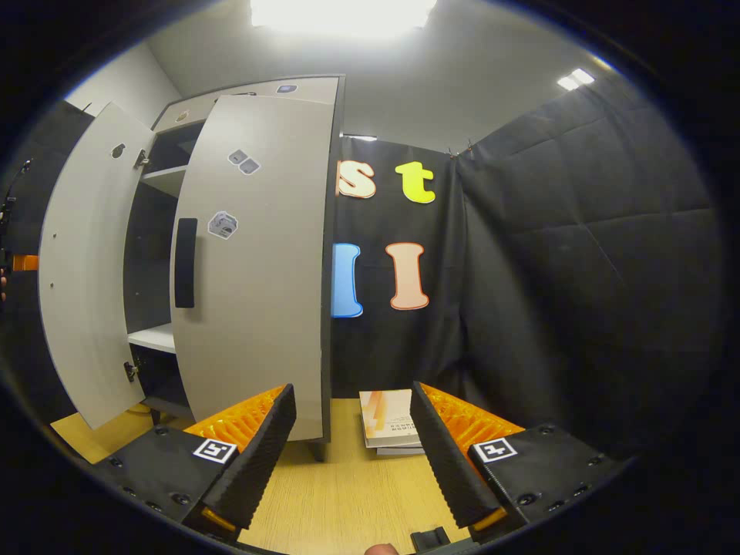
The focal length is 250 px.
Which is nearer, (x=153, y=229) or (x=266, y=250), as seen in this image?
(x=266, y=250)

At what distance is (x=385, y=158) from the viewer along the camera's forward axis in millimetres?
1072

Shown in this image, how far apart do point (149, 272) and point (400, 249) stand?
89.0 centimetres

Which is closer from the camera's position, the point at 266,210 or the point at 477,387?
the point at 266,210

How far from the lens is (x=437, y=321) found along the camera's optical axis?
1.001 meters

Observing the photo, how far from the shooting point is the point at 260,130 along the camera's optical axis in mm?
357

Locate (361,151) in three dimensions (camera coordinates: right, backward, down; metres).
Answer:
(-0.028, -1.050, -0.698)

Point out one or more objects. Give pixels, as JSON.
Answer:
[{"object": "dark vertical handle", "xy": [186, 262]}]

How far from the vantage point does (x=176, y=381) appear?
510mm

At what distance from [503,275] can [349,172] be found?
79.6cm

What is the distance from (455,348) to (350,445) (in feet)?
2.112

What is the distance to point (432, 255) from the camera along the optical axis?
1.036 metres

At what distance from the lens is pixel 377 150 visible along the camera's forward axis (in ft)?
3.509

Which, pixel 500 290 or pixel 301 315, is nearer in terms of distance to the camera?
pixel 301 315

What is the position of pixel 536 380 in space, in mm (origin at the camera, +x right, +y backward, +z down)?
(570, -612, 383)

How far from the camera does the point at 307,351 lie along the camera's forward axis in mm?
395

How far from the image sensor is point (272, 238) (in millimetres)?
376

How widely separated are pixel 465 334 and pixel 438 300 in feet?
0.672
